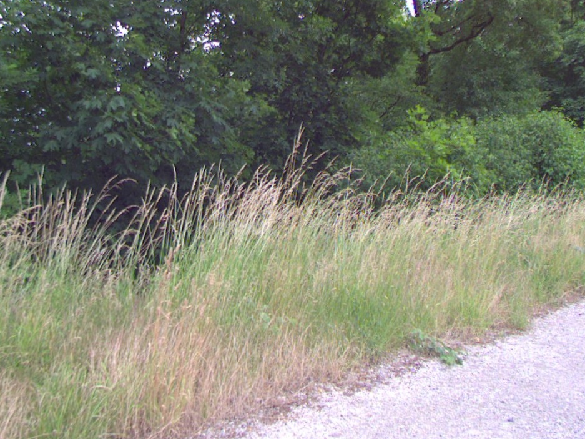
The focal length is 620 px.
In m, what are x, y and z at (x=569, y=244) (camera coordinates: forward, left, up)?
(8.07, -3.19, -0.26)

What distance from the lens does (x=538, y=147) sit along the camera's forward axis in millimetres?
12897

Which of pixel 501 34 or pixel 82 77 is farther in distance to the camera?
pixel 501 34

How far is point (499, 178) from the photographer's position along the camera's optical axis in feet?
39.1

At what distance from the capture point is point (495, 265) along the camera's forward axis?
21.7 feet

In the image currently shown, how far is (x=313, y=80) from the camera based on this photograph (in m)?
11.9

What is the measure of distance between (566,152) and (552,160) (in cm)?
31

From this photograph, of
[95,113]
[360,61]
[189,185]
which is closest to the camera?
[95,113]

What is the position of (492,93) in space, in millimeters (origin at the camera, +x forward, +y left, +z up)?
(19505, -5794, 3655)

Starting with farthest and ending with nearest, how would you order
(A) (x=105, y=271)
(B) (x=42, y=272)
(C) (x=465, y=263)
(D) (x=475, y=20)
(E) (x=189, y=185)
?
(D) (x=475, y=20) > (A) (x=105, y=271) > (B) (x=42, y=272) > (E) (x=189, y=185) > (C) (x=465, y=263)

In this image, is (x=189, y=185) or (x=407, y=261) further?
(x=189, y=185)

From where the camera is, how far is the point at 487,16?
728 inches

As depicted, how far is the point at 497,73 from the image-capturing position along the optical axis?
744 inches

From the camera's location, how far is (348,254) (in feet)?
21.4

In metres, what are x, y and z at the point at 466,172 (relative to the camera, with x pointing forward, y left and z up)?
(10.21, -2.62, 0.73)

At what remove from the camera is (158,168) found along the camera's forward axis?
31.9ft

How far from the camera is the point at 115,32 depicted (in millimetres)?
8972

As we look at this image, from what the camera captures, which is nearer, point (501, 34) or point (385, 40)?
point (385, 40)

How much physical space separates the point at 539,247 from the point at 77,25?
6.54m

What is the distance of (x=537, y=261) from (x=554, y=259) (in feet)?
1.82

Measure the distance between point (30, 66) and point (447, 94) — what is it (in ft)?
48.8

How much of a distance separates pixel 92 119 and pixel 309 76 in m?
5.47

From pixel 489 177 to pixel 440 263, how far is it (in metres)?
4.55
